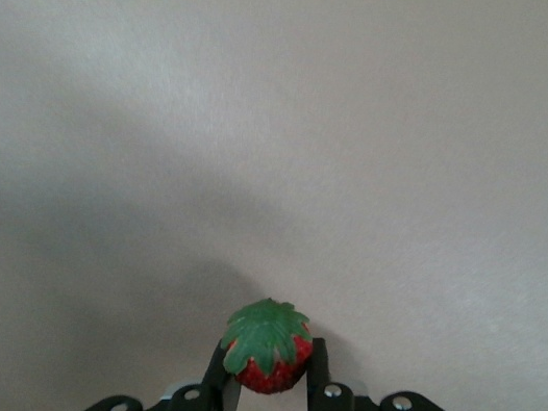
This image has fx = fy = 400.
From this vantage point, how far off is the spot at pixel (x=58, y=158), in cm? 22 cm
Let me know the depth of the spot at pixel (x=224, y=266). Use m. 0.20 m
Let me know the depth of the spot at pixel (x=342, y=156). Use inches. 8 in
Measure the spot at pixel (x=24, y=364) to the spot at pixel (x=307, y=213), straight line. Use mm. 159 mm
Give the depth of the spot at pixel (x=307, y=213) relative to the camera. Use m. 0.20 m
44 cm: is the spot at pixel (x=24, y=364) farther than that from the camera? no
